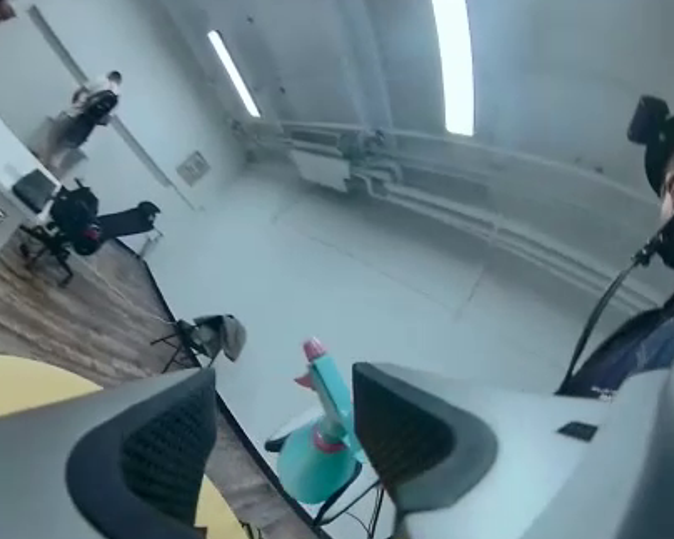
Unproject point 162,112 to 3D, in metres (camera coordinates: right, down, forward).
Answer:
(-3.093, -2.869, 3.344)

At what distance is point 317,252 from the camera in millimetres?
3495

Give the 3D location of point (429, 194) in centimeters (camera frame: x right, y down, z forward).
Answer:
(105.1, -81.3, 273.7)

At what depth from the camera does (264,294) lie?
3.326 m

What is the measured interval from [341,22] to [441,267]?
9.678 ft

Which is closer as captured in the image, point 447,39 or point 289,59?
point 447,39

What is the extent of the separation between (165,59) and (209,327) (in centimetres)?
466.8

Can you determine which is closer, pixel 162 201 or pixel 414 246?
pixel 414 246

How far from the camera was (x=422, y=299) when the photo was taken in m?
2.814

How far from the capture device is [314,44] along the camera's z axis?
253.5 cm

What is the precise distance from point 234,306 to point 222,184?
3.237m

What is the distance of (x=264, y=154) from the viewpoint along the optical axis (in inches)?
196.38

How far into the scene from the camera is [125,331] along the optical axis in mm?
2033

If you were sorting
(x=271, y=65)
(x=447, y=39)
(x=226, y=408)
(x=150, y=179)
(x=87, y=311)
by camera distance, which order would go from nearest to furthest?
(x=447, y=39) → (x=87, y=311) → (x=226, y=408) → (x=271, y=65) → (x=150, y=179)

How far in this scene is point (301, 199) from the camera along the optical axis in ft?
13.748

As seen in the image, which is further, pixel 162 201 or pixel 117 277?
pixel 162 201

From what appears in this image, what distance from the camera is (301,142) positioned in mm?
3454

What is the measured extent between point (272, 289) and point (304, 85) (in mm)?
3097

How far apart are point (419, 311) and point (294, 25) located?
3871mm

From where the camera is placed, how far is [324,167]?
356.6 cm

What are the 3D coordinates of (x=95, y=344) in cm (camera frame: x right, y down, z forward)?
(-189.4, 68.4, 144.8)

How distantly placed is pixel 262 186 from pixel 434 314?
385.8 centimetres

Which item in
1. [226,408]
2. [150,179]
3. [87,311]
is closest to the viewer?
[87,311]
